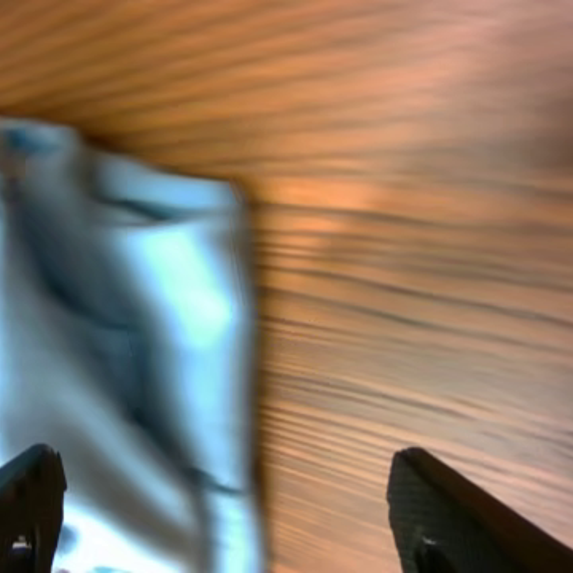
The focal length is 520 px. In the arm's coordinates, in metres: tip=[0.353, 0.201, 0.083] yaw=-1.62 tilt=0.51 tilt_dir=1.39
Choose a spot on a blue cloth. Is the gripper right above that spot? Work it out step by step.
Blue cloth: at (46, 263)
Going straight down, the gripper lands at: (359, 304)
Offset right in the image ~ -0.099 m
Offset up in the image ~ 0.009 m
Image right, in the arm's axes = (cos(yaw), sin(yaw)) = (cos(-1.62), sin(-1.62)) = (-0.049, -0.999)
Image up, in the arm's axes = (-sin(yaw), cos(yaw)) = (0.999, -0.049)
Move = offset right * image right + offset up * image up = -0.099 * (-0.049, -0.999) + 0.009 * (0.999, -0.049) = (0.014, 0.098) m
Target = tip + move = (0.353, 0.201) + (0.014, 0.098) = (0.367, 0.299) m
Length of the move = sqrt(0.014**2 + 0.098**2) = 0.099 m
Lined up (within 0.02 m)? 0.099 >= 0.02, so no
